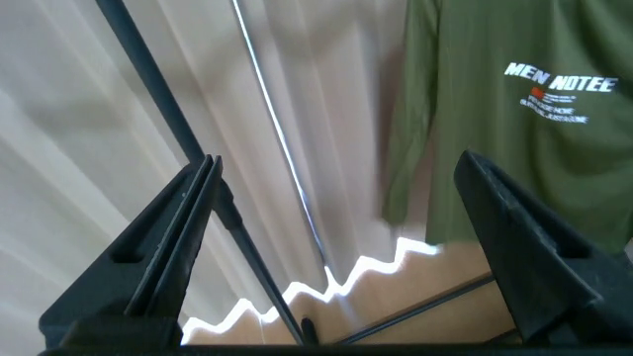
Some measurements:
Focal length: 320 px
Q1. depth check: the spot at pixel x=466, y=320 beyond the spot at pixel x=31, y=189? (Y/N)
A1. Y

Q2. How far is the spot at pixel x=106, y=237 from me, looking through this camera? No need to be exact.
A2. 26 inches

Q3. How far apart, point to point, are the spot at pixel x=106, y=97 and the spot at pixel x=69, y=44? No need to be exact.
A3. 3 inches

